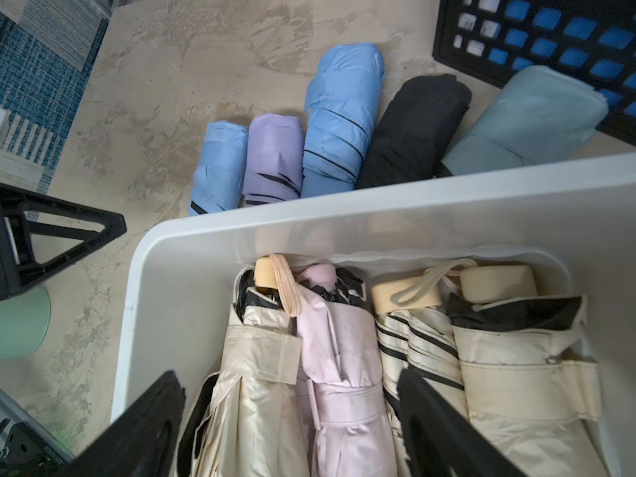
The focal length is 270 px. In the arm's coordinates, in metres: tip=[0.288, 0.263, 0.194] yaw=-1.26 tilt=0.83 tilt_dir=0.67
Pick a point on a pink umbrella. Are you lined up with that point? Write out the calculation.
Pink umbrella: at (341, 351)
Spot straight below the gripper: (345, 357)
Offset right in the picture ≈ -0.003 m
Offset up in the picture ≈ 0.004 m
Picture right, in the arm's axes = (cos(yaw), sin(yaw)) = (cos(-1.26), sin(-1.26)) = (0.306, -0.952)
Picture up, in the arm's axes = (-sin(yaw), cos(yaw)) = (0.952, 0.306)
Move = offset right * picture right + offset up * picture up = -0.003 * (0.306, -0.952) + 0.004 * (0.952, 0.306) = (0.003, 0.004) m
Goal = tip + move = (0.288, 0.263) + (0.003, 0.004) = (0.291, 0.267) m
Distance to move = sqrt(0.003^2 + 0.004^2) = 0.005 m
Lined up (within 0.02 m)? 0.005 < 0.02, so yes
